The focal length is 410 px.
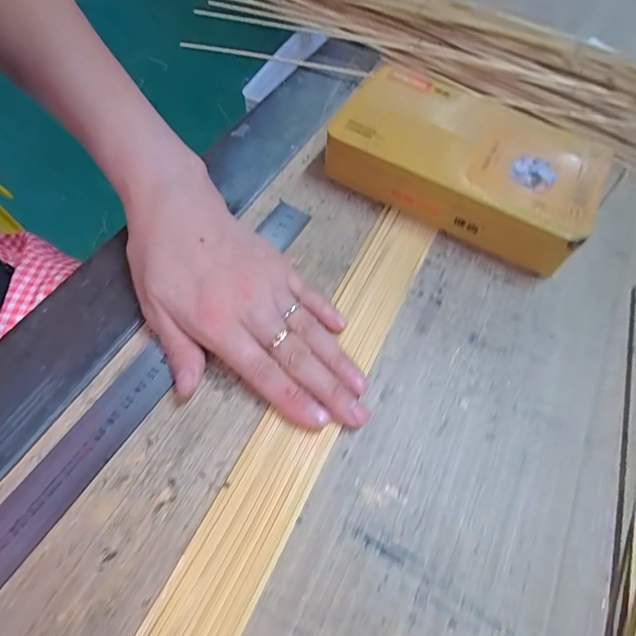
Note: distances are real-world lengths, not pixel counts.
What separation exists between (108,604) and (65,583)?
22 millimetres

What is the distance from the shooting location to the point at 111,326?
0.24m

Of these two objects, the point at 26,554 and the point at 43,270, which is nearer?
the point at 26,554

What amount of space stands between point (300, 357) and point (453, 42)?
349mm

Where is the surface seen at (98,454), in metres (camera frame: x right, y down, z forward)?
(-0.112, 0.070, 0.207)

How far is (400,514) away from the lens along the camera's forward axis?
0.20 metres

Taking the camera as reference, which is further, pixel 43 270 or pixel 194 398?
pixel 43 270

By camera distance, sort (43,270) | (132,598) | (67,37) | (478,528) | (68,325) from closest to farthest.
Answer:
(132,598) < (478,528) < (68,325) < (67,37) < (43,270)

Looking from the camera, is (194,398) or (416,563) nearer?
(416,563)

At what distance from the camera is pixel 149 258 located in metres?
0.22

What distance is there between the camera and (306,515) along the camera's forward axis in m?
0.20

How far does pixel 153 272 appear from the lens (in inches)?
8.63

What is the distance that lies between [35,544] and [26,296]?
0.21 meters

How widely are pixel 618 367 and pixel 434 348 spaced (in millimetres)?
115

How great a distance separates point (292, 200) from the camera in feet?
0.98

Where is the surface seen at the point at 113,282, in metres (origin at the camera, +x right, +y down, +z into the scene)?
(-0.128, -0.022, 0.253)

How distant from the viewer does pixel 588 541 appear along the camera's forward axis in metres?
0.20

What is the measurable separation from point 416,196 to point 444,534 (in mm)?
207

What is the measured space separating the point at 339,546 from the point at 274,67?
2.928ft

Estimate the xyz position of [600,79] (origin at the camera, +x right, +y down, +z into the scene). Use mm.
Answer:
(246, -207, 352)

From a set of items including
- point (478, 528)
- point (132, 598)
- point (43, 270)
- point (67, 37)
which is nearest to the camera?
point (132, 598)

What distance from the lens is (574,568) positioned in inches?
7.63

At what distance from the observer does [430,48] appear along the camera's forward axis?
36.9cm
